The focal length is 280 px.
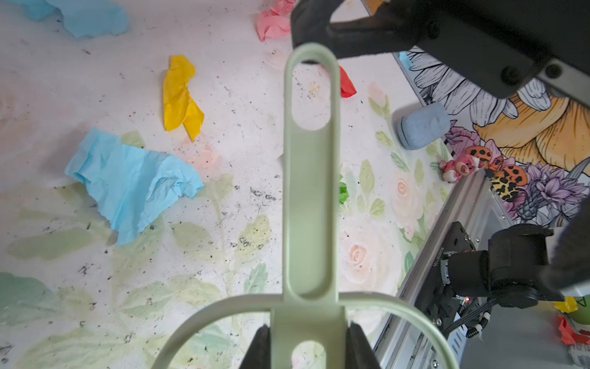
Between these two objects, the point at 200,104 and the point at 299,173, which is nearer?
the point at 299,173

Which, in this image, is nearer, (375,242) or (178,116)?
(178,116)

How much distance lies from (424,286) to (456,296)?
62 millimetres

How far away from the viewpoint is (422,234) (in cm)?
43.6

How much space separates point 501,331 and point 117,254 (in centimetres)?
60.8

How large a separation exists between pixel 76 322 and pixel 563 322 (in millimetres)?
926

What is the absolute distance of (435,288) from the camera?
1.325ft

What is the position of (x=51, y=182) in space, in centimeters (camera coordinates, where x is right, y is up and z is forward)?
(-18.4, 0.1, 21.9)

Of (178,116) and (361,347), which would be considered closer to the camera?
(361,347)

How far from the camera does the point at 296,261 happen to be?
8.9cm

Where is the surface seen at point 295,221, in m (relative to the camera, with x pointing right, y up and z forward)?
(0.000, -0.011, 0.089)

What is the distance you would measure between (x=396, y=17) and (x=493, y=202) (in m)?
0.634

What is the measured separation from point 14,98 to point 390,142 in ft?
1.458

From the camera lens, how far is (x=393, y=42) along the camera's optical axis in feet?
0.403

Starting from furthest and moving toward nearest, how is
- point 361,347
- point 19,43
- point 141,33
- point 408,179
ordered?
point 408,179
point 141,33
point 19,43
point 361,347

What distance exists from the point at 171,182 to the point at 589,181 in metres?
0.747

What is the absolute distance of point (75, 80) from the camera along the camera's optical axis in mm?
247

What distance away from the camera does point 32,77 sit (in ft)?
0.762

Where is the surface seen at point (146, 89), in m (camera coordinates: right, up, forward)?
(-0.143, 0.086, 0.276)

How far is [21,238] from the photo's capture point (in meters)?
0.202

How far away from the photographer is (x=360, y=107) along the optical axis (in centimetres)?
44.1

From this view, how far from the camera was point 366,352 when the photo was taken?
77mm

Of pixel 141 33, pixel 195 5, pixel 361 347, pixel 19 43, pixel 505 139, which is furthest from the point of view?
pixel 505 139
